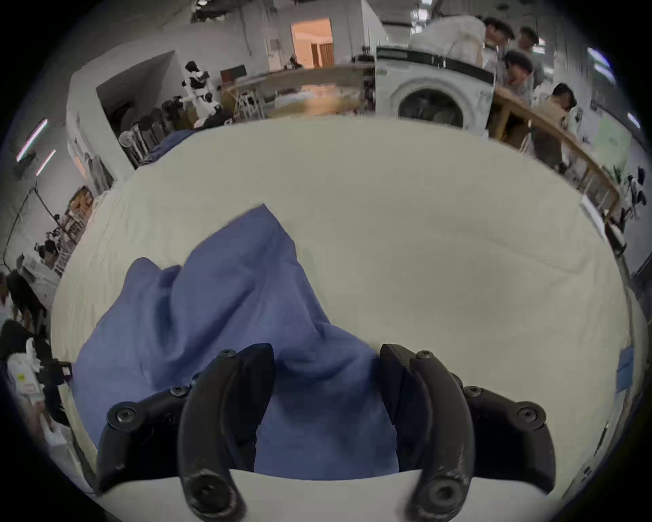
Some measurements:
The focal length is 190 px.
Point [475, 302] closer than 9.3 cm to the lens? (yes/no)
no
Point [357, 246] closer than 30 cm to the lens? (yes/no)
yes
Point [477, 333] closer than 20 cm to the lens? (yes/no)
yes
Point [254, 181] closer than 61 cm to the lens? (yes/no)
yes
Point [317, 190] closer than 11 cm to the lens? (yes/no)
no
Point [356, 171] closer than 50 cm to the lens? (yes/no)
yes
